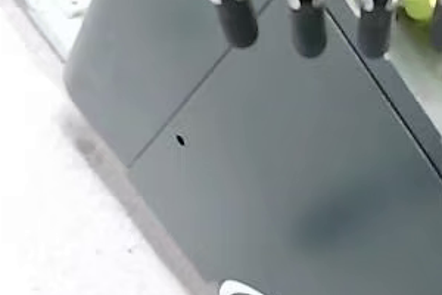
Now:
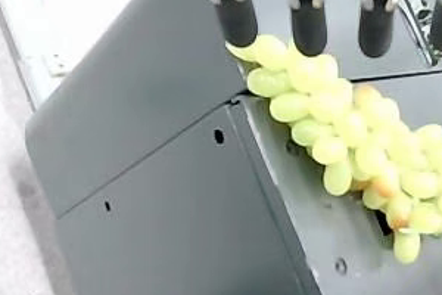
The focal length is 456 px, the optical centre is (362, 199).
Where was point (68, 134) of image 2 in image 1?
[114, 70]
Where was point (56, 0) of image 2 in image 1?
out of view
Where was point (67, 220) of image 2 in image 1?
[140, 165]
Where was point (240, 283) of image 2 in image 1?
[357, 186]
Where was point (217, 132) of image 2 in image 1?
hidden
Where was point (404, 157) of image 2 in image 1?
out of view
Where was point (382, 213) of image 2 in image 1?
out of view
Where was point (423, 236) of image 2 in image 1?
out of view
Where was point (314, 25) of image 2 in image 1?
on the gripper
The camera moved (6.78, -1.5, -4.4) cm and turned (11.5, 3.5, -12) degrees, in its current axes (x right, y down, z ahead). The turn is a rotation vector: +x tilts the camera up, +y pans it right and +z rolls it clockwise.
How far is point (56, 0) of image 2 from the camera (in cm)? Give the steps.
Same point in image 1: out of view, so can't triangulate
Depth by eye: about 69.2 cm
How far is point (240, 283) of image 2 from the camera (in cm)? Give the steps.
Same point in image 1: (357, 186)
Lens distortion: small
Corrected for the turn = (357, 186) rotated by (-11.5, -3.5, 12) degrees = (322, 274)
Parallax in x = 322 - 240 = 82 px
Pixels from centre = 322 - 362 = -40 px
Depth = (focal length * move right - pixels from centre * move ahead) / parallax = (456 * 6.78 - (-40) * (-4.4)) / 82 = (3091.68 - 176) / 82 = 2915.68 / 82 = 35.6 cm
